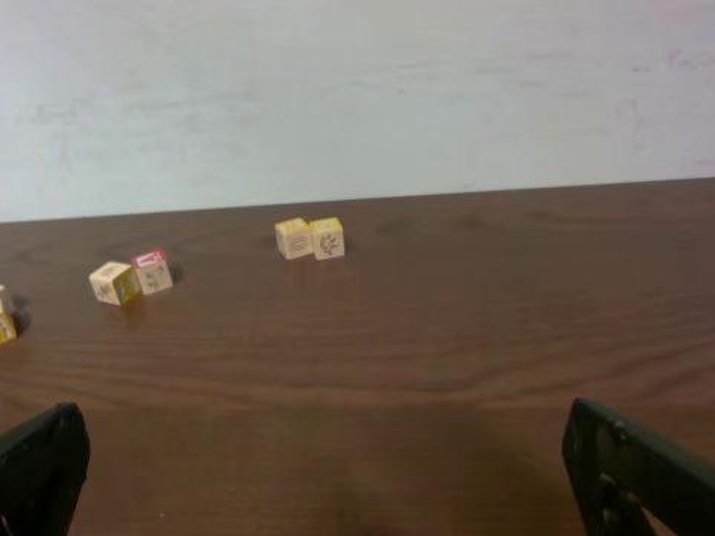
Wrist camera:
**Question:** How distant is the tree cube @ (113, 280) from the gripper fingertips? A rough figure will do. Tell me briefly.
**Answer:** Around 39 centimeters to the tree cube @ (113, 280).

**Question:** What's the distance to the pale end block @ (292, 231) from the camera position? A rough figure will do. Tell me briefly.
**Answer:** About 48 centimeters from the camera.

**Question:** Relative to my gripper, is the pale end block @ (292, 231) on the left or the right? Tell me briefly.
**Answer:** Left for the pale end block @ (292, 231).

